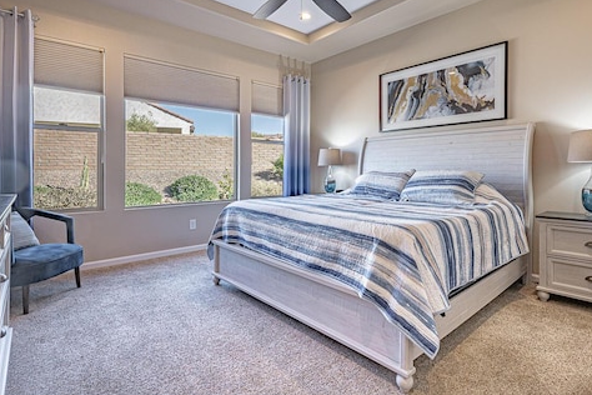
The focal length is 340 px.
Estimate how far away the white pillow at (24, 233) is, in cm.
290.9
